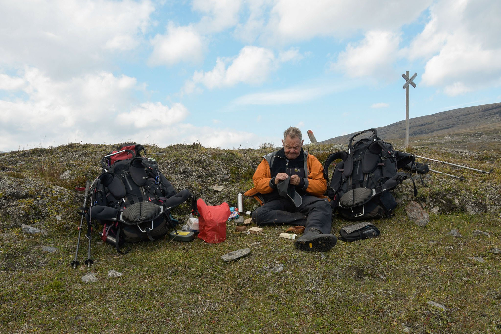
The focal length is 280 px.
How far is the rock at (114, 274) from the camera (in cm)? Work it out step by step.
Opposite edges: (107, 273), (122, 273)
Actual size ≈ 23.2 cm
Size in the image = 122 − 107 = 15 px
Depth = focal length × actual size / size in the image = 280 × 23.2 / 15 = 433.1 cm
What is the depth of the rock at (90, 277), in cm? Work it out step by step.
Opposite edges: (81, 280), (97, 278)
Actual size ≈ 23.4 cm
Size in the image = √((97 − 81)² + (280 − 278)²) = 16 px
Depth = focal length × actual size / size in the image = 280 × 23.4 / 16 = 409.5 cm
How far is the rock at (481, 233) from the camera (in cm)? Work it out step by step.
Opposite edges: (471, 233), (489, 234)
Actual size ≈ 32.6 cm
Size in the image = √((489 − 471)² + (234 − 233)²) = 18 px
Depth = focal length × actual size / size in the image = 280 × 32.6 / 18 = 507.1 cm
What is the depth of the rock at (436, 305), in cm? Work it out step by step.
Opposite edges: (428, 301), (447, 309)
Actual size ≈ 23.4 cm
Size in the image = √((447 − 428)² + (309 − 301)²) = 21 px
Depth = focal length × actual size / size in the image = 280 × 23.4 / 21 = 312.0 cm
